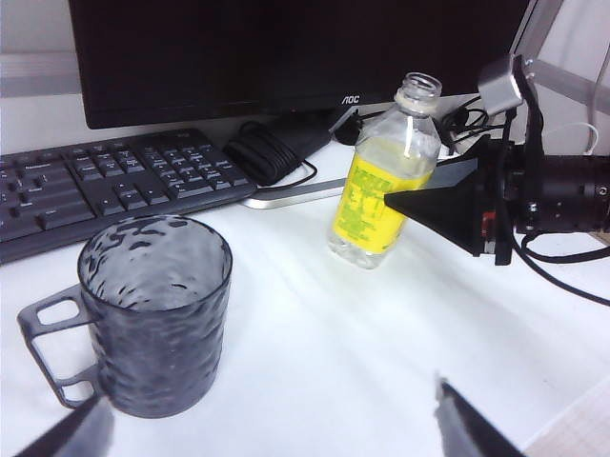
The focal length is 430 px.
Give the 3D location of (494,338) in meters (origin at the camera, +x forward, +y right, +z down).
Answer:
(0.358, 0.149, 0.090)

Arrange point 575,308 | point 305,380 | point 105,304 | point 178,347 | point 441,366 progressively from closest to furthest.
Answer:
point 105,304 < point 178,347 < point 305,380 < point 441,366 < point 575,308

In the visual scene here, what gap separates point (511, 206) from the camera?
0.987 ft

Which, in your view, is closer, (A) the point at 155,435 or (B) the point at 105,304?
(B) the point at 105,304

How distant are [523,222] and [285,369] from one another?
0.192 m

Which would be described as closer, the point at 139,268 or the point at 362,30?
the point at 139,268

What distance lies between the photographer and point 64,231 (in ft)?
1.107

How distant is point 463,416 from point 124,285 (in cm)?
22.6

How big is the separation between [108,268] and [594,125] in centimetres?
77.1

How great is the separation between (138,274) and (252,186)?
7.18 inches

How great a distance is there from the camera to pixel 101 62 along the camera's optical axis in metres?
0.331

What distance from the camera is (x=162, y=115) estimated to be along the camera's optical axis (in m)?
0.382

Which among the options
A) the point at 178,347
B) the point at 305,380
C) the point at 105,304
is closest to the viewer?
the point at 105,304

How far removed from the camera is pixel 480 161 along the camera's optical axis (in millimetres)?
330

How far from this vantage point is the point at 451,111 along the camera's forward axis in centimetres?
77.2

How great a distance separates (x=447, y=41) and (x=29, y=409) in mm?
521

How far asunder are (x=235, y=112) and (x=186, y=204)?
0.340ft

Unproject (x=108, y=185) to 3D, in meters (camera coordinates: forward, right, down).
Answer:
(0.385, -0.181, -0.039)

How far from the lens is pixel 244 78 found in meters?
0.400

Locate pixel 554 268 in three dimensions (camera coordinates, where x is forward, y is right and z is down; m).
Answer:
(0.453, 0.251, 0.041)

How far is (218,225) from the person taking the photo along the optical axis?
0.406 m

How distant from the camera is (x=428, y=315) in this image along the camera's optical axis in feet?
1.196

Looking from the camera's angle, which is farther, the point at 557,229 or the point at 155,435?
the point at 557,229
